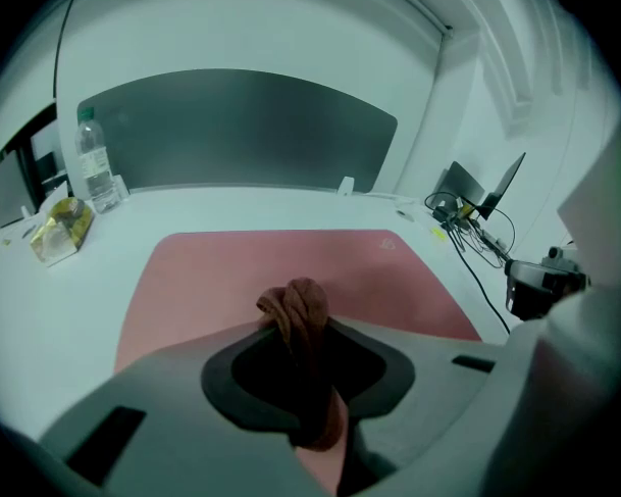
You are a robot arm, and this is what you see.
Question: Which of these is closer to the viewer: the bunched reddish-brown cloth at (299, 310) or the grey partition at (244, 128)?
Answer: The bunched reddish-brown cloth.

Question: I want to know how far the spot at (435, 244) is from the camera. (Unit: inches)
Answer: 13.9 inches.

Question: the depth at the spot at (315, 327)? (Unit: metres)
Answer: 0.098 metres.

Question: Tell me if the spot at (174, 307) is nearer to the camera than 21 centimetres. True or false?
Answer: True.

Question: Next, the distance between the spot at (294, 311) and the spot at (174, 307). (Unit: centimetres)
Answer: 12.4 centimetres.

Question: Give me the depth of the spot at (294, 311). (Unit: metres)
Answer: 0.100 metres.

